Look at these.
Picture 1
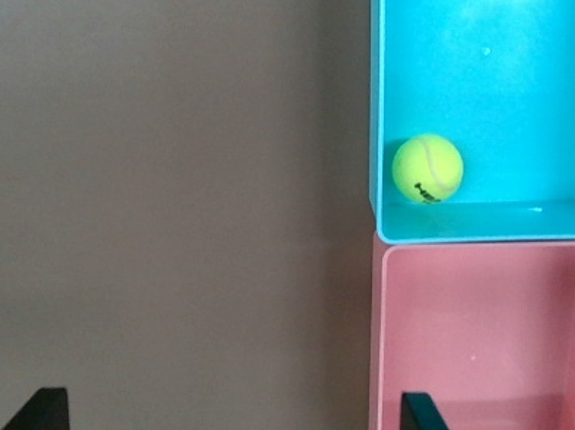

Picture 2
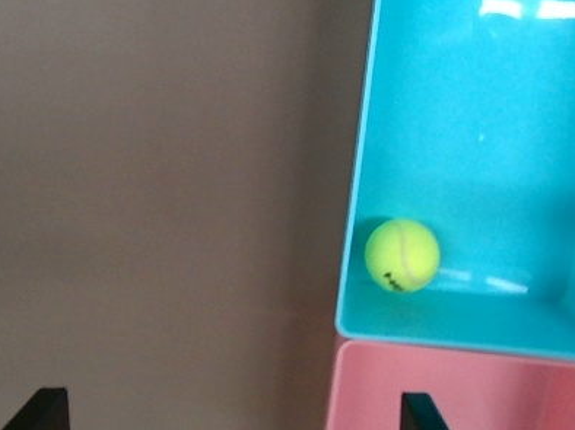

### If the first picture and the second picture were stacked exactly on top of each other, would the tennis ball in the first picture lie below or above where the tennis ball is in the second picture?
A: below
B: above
B

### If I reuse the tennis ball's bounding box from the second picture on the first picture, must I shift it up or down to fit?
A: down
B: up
B

